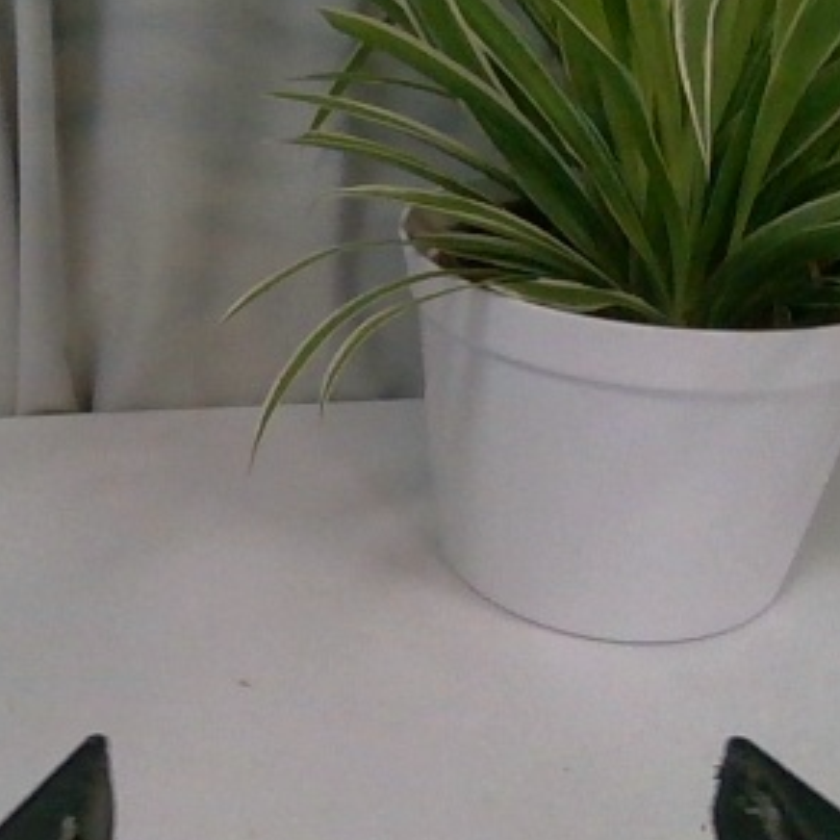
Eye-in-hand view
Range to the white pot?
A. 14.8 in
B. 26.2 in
A.
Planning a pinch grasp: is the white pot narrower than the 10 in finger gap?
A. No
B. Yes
B.
